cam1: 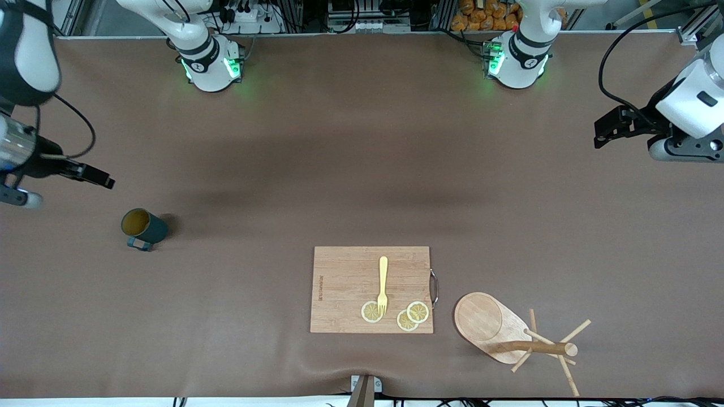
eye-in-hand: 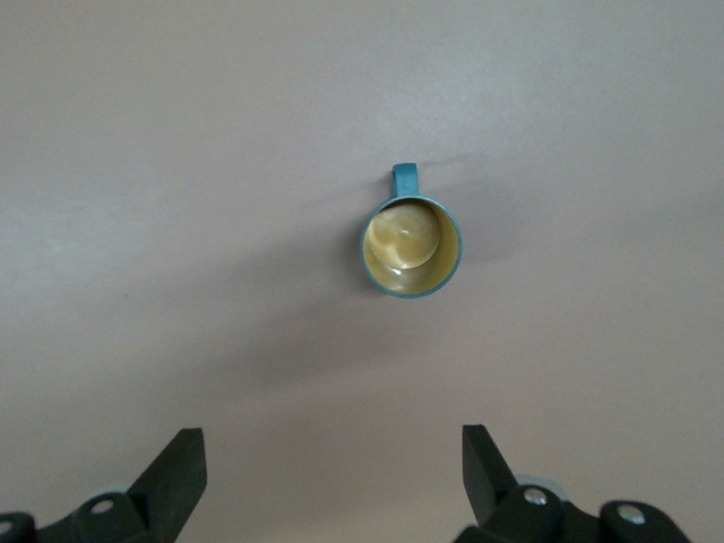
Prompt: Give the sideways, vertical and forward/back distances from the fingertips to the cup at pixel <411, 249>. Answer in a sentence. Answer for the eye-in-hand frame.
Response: My fingers reach the cup at pixel <411, 249> once I move 6 centimeters to the right, 5 centimeters up and 28 centimeters forward.

